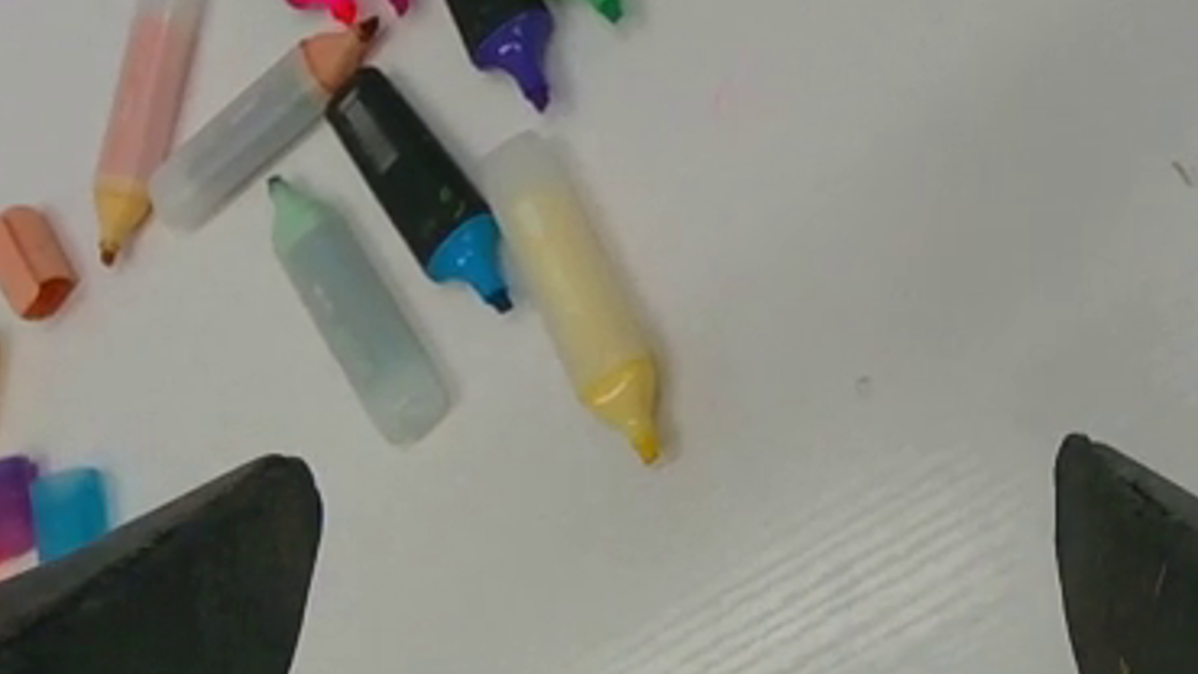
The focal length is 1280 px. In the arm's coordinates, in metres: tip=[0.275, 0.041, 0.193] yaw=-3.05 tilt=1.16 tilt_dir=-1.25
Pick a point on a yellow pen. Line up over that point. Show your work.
Yellow pen: pixel (571, 283)
Where the gripper would land: (1041, 545)
Gap right in the image: about -0.122 m
Gap up in the image: about 0.075 m
Image right, in the arm's axes = (cos(yaw), sin(yaw)) = (cos(-3.05), sin(-3.05)) = (-0.996, -0.091)
Image up, in the arm's axes = (-sin(yaw), cos(yaw)) = (0.091, -0.996)
Move = gap right * image right + gap up * image up = -0.122 * (-0.996, -0.091) + 0.075 * (0.091, -0.996) = (0.128, -0.064) m
Target = tip + move = (0.275, 0.041) + (0.128, -0.064) = (0.403, -0.023) m
Length of the move = sqrt(0.128^2 + (-0.064)^2) = 0.143 m
Lined up already (within 0.02 m)? 0.143 >= 0.02, so no
